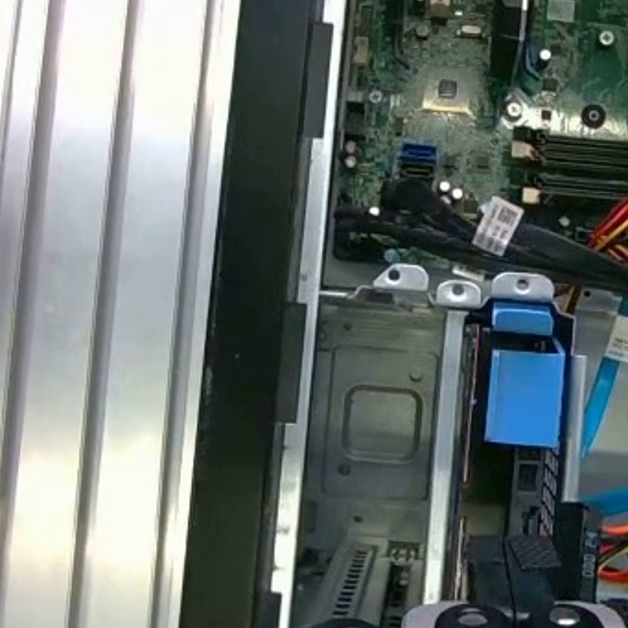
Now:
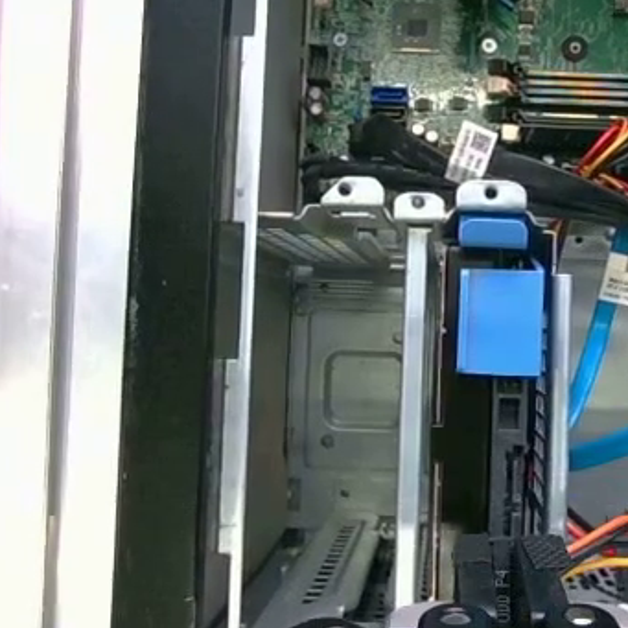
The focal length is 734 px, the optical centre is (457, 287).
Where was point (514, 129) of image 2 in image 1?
[534, 193]
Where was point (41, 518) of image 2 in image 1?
[72, 527]
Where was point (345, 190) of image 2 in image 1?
[394, 276]
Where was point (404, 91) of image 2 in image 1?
[433, 149]
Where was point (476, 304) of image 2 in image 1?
[505, 383]
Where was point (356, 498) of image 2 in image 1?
[369, 523]
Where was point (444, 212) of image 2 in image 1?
[481, 300]
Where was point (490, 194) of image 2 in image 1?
[522, 285]
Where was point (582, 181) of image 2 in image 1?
[597, 254]
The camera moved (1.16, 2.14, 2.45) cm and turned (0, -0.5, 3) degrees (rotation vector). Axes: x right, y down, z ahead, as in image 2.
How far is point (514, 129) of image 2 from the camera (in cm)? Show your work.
In image 1: (534, 193)
Lens distortion: small
With the camera's turn undone = (534, 193) rotated by (0, 0.5, -3) degrees = (535, 189)
Parallax in y = 189 - 129 = 60 px
Pixels from centre = 189 - 287 = -98 px
Depth = (focal length * move down - pixels from centre * move ahead) / parallax = (734 * 2.14 - (-98) * 2.45) / 60 = (1570.76 - (-240.1)) / 60 = 1810.86 / 60 = 30.2 cm
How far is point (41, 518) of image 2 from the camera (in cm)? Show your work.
In image 1: (72, 527)
Lens distortion: small
With the camera's turn undone = (72, 527) rotated by (0, 0.5, -3) degrees = (93, 545)
Parallax in x = 93 - 41 = 52 px
Pixels from centre = 93 - 457 = -364 px
Depth = (focal length * move right - pixels from centre * move ahead) / parallax = (734 * 1.16 - (-364) * 2.45) / 52 = (851.44 - (-891.8)) / 52 = 1743.24 / 52 = 33.5 cm
